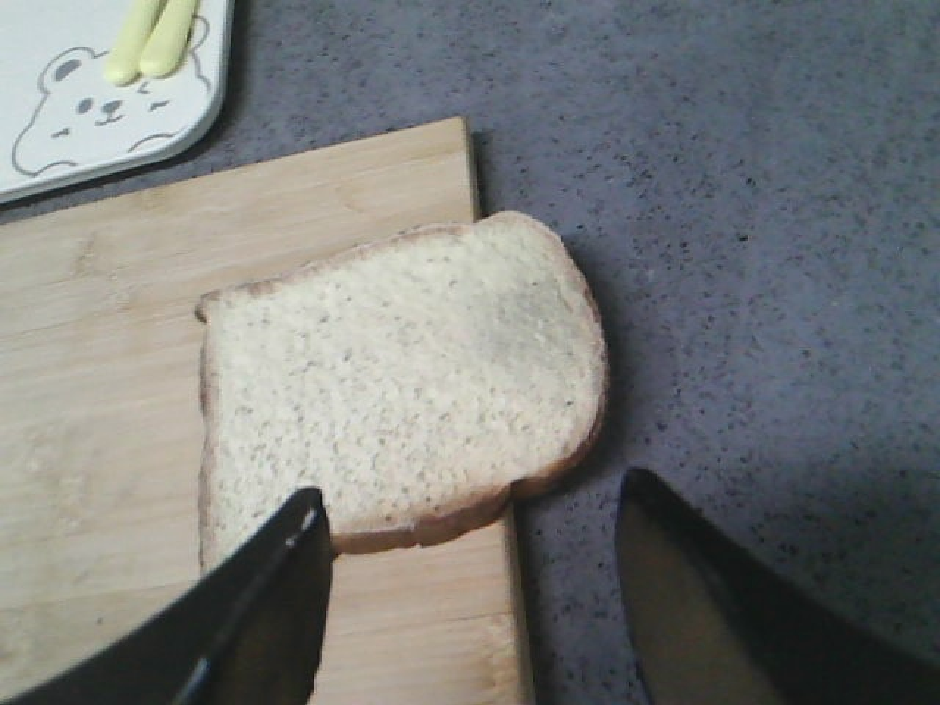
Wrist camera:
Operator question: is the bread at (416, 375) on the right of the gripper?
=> no
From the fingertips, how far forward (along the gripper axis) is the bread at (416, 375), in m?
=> Projected onto the approach axis, the distance from the fingertips to the bread at (416, 375) comes to 0.12 m.
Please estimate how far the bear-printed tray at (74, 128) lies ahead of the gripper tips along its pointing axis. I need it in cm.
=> The bear-printed tray at (74, 128) lies ahead of the gripper tips, along the gripper axis, by 30 cm.
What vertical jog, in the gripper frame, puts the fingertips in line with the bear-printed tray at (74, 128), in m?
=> The TCP, moving up or down in the gripper's own frame to center on the bear-printed tray at (74, 128), needs to go 0.04 m up.
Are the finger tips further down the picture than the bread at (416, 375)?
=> Yes.
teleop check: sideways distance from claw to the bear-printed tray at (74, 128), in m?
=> The left/right gap between the gripper fingers and the bear-printed tray at (74, 128) measures 0.21 m left.
